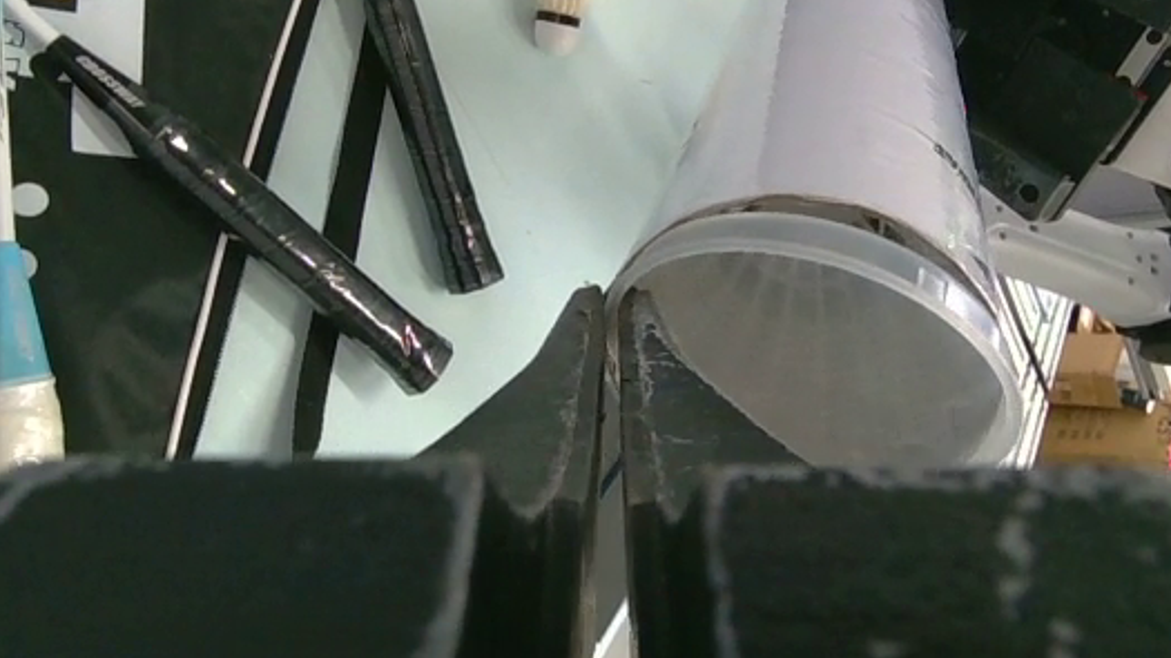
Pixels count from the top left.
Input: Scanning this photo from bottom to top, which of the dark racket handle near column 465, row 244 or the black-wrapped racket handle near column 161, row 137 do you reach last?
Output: The black-wrapped racket handle.
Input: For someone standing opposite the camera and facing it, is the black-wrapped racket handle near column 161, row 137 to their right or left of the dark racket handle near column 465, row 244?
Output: Right.
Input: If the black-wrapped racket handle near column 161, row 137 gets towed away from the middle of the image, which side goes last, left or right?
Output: Right.
